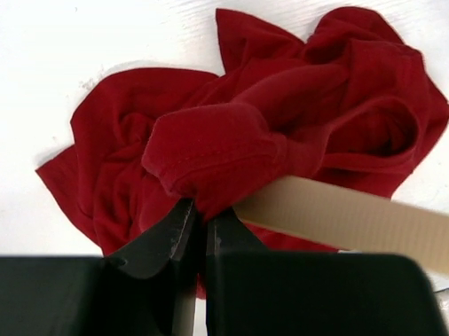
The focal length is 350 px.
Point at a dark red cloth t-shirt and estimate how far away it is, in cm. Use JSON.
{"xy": [341, 108], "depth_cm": 26.4}
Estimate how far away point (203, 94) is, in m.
0.305
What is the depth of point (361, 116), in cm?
25.8
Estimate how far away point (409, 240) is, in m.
0.126
